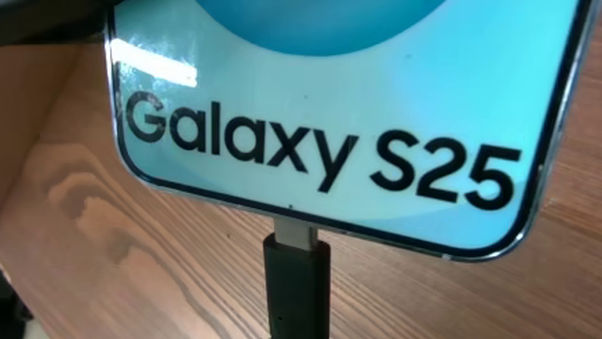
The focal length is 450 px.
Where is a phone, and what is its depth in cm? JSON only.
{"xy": [342, 87], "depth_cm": 6.3}
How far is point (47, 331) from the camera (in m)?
0.600
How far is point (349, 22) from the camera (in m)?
0.060
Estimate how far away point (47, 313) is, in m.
0.610
